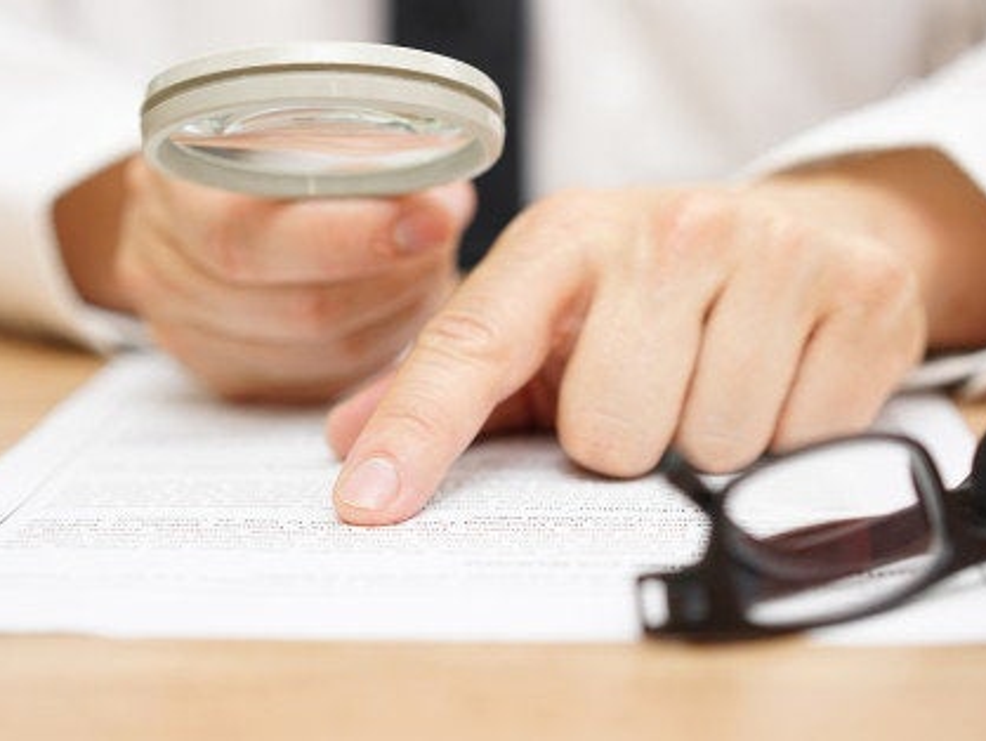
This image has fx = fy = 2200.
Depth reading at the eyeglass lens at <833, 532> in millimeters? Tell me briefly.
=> The depth is 369 millimeters.
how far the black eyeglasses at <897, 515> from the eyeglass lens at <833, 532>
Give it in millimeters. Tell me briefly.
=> Just about 11 millimeters.
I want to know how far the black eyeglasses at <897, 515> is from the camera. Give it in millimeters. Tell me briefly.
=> About 368 millimeters from the camera.
